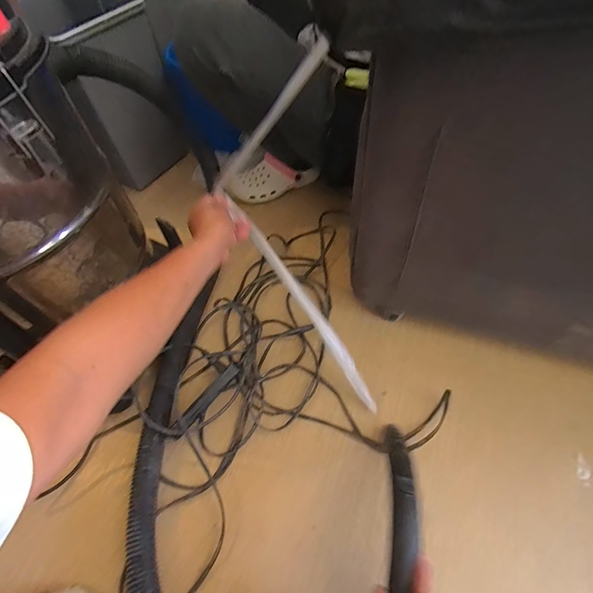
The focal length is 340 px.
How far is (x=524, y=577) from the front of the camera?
43.1 centimetres

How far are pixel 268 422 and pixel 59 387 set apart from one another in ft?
1.159

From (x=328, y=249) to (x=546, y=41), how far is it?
0.494 metres

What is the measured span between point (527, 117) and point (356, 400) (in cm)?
43.6

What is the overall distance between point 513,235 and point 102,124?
0.774 metres

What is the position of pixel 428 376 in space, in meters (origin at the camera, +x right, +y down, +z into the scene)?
(0.222, 0.135, 0.579)

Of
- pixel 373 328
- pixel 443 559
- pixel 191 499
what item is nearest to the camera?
pixel 443 559

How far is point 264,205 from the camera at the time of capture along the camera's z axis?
826mm

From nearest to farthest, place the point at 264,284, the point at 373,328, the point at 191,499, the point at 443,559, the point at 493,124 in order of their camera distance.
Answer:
the point at 493,124, the point at 443,559, the point at 191,499, the point at 373,328, the point at 264,284

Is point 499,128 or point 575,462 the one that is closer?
point 499,128

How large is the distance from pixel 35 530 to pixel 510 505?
0.659 metres

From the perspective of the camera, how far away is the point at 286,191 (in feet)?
2.735

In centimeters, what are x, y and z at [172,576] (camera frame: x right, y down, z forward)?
(-16.0, 36.3, 44.6)

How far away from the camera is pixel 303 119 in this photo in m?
0.714

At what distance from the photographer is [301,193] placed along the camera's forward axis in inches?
32.88

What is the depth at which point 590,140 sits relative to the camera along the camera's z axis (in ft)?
1.021

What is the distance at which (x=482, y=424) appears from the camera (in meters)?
0.525

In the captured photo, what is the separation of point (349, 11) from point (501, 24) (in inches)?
4.36

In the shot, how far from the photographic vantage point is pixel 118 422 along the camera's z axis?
56.3 cm

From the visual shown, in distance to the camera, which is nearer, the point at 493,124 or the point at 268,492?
the point at 493,124

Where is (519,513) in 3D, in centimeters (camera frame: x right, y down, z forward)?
(30.4, 29.5, 46.8)

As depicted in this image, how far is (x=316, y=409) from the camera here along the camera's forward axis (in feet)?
1.832

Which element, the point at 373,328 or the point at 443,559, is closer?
the point at 443,559
